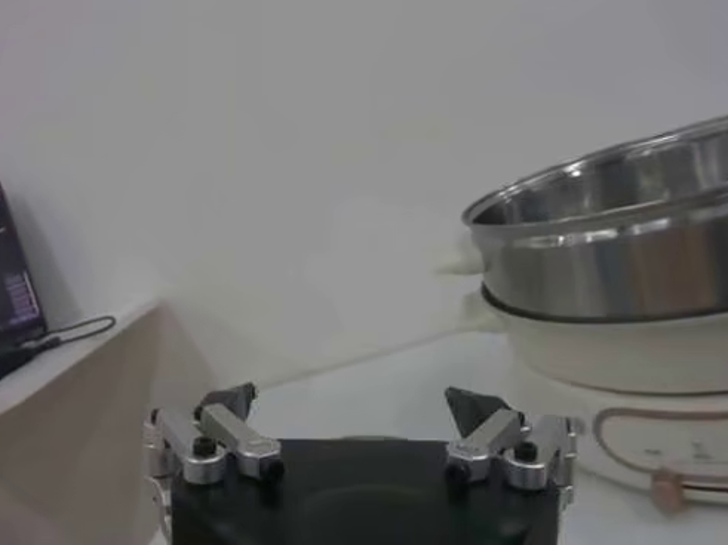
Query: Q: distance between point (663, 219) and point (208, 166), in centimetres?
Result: 61.0
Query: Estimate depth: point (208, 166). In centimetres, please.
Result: 72.4
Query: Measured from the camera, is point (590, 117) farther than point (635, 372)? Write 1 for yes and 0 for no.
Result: 1
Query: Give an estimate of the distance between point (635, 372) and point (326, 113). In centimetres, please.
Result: 52.2
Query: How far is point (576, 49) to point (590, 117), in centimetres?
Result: 9.0
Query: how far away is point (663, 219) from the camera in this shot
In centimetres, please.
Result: 28.9
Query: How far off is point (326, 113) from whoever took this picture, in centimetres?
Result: 69.7
